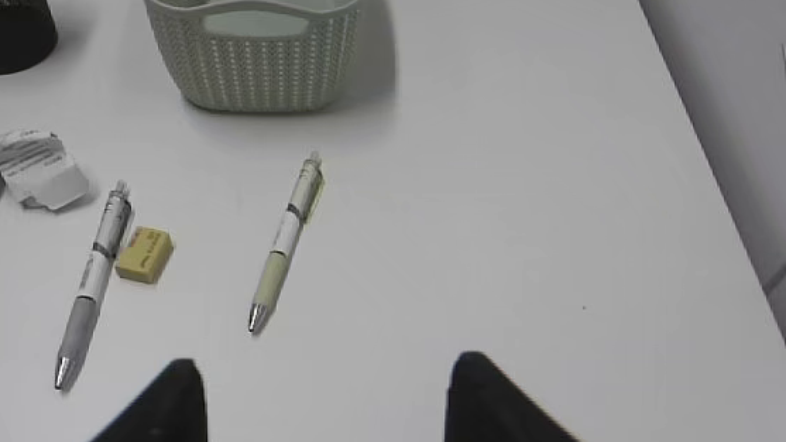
pointing at the basket @ (254, 30): required horizontal and vertical move Answer: Left 43 millimetres; up 25 millimetres.
Suppose you drive the end effector forward by 200 millimetres. Would you still come up short of the grey pen @ (116, 215)? (yes/no) Answer: Yes.
How much more must the gripper move forward for its fingers to be level with the basket @ (254, 30)? Answer: 384 millimetres.
Tell me whether the grey pen @ (116, 215) is left or right of the end effector. Answer: Left.
